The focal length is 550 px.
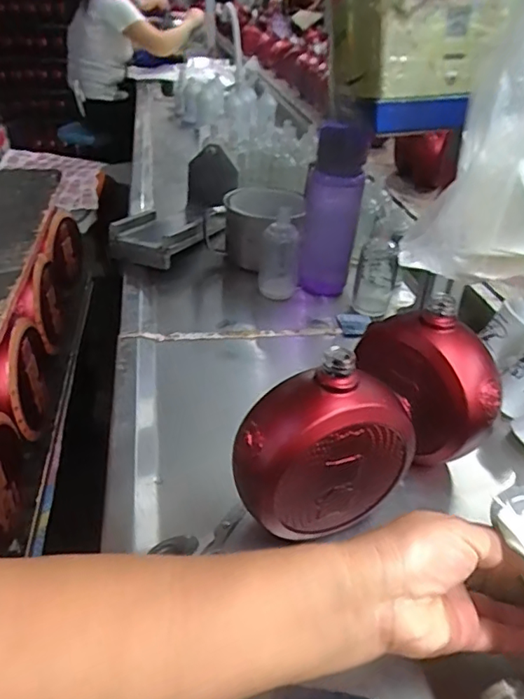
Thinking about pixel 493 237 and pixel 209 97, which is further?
pixel 209 97

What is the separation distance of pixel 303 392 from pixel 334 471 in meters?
0.062

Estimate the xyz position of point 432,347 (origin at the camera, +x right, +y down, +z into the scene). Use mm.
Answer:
(147, -2, 473)

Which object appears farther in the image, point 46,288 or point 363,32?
point 46,288

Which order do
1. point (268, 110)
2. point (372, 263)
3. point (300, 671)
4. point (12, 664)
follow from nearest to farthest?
point (12, 664) → point (300, 671) → point (372, 263) → point (268, 110)

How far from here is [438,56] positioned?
48.1 cm

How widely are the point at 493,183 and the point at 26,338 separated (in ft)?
1.464

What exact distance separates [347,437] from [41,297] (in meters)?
0.445

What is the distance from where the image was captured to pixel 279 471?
376 mm

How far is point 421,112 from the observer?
1.674 feet

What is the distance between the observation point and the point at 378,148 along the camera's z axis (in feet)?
4.253

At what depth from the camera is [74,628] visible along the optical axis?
0.243 metres

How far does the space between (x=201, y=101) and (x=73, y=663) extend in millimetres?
1567

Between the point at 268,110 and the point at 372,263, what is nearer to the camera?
the point at 372,263

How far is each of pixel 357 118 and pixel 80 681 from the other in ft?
1.976

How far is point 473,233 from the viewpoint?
0.441 meters

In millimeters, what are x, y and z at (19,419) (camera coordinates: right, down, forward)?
(-234, 68, 528)

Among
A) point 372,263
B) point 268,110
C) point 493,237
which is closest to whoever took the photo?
point 493,237

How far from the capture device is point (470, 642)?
307 millimetres

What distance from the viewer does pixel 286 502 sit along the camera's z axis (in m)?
0.396

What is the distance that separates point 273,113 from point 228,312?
3.362 ft

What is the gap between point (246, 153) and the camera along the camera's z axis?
112.4 centimetres

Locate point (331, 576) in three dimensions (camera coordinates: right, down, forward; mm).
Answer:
(35, 113, 273)
